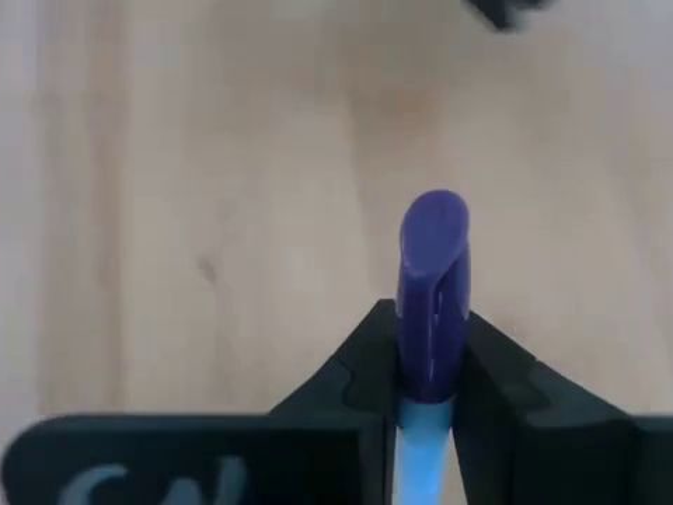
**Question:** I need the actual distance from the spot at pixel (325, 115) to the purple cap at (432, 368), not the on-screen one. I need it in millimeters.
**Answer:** ~158 mm

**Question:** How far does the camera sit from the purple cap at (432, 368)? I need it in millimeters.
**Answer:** ~79 mm

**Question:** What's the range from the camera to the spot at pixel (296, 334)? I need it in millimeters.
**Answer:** ~179 mm

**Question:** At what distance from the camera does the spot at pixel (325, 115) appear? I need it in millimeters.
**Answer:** ~211 mm

